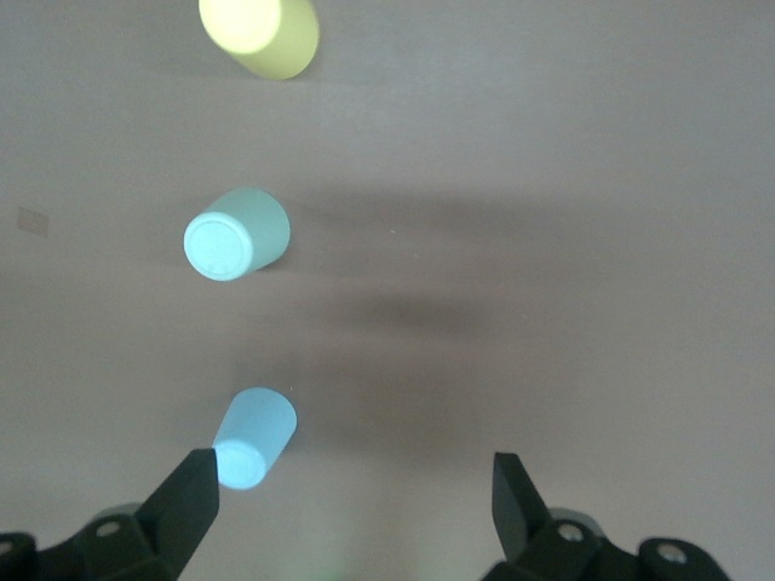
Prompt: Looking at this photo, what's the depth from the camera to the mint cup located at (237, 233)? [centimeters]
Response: 36.0 centimeters or so.

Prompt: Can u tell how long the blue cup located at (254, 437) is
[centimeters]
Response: close to 10.3 centimeters

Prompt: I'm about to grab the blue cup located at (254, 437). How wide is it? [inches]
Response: Probably around 2.6 inches.

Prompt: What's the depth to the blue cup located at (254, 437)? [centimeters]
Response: It's roughly 44.1 centimeters from the lens.

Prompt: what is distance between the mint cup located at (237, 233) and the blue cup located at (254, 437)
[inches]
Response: Straight line: 7.9 inches.

